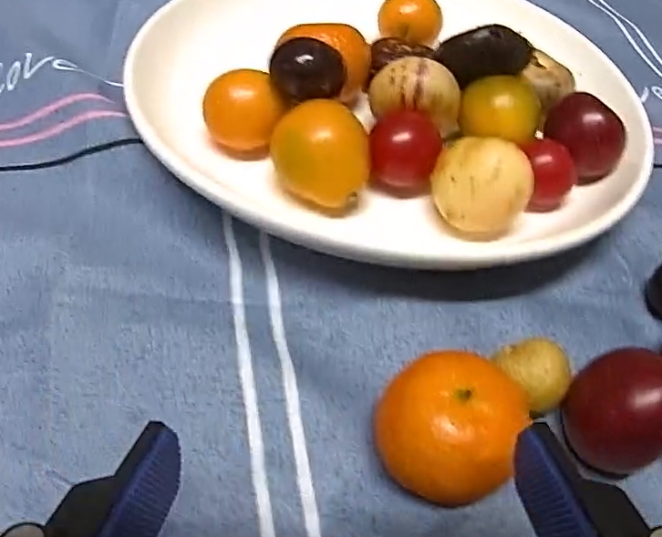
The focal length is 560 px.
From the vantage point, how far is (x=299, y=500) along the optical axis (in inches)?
6.03

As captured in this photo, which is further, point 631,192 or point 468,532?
point 631,192

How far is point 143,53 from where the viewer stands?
0.794 ft

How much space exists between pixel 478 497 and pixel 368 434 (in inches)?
1.61

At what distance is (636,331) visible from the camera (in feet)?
0.661

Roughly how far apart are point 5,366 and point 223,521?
9.4 centimetres

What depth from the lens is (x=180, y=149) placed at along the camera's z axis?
0.219 metres

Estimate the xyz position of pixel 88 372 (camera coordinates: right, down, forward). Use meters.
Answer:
(-0.081, 0.034, 0.173)

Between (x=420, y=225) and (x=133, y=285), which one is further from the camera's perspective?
(x=420, y=225)

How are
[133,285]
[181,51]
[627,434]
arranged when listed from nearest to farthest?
[627,434] → [133,285] → [181,51]

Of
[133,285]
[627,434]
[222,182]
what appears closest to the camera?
[627,434]

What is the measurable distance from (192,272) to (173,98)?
0.094 m

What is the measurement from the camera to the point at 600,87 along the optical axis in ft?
0.893

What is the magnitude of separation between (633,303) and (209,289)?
170 millimetres

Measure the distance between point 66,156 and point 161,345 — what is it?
11.5 centimetres

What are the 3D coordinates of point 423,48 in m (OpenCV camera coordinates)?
(0.047, -0.113, 0.269)

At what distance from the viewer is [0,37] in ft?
1.014

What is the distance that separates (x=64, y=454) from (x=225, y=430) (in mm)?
53

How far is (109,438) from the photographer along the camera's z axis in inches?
6.28

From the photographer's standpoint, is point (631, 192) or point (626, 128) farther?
point (626, 128)

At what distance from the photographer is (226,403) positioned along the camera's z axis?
0.171 m

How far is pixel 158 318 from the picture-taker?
0.618 ft

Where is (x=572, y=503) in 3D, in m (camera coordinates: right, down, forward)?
(0.041, 0.040, 0.082)
